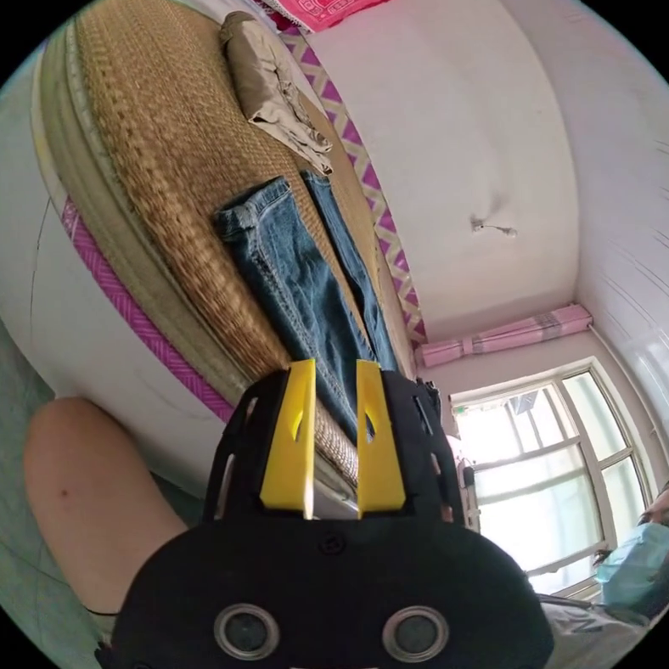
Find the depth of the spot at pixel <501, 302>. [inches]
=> Around 112.7 inches
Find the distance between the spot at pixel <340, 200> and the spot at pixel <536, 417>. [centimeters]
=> Around 310.1 centimeters
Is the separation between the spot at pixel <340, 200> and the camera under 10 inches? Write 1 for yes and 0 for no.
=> 0
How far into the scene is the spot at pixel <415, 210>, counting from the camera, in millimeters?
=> Around 2350 millimeters
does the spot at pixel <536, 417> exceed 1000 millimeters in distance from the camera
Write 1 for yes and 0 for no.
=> 1
